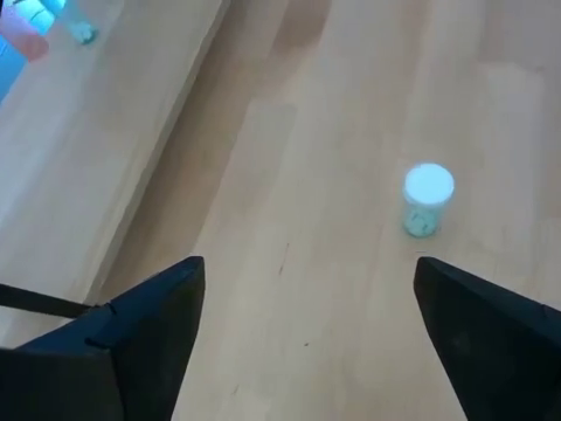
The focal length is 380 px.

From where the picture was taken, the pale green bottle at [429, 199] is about 21 cm away.
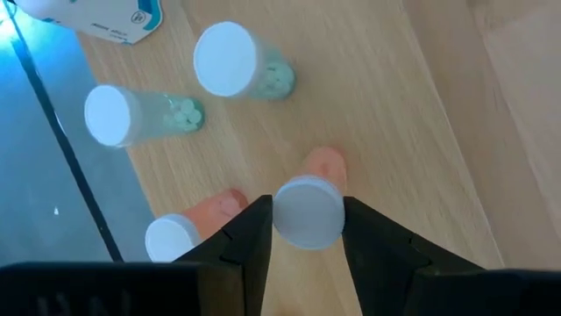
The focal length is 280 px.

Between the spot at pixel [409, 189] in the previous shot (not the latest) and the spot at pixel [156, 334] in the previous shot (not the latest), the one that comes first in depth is the spot at pixel [156, 334] in the previous shot (not the latest).
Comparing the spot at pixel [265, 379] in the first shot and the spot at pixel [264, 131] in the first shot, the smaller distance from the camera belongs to the spot at pixel [265, 379] in the first shot.
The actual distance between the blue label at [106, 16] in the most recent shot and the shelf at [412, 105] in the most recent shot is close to 17 cm.
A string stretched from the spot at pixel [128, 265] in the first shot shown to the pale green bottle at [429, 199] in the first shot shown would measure 24 cm.
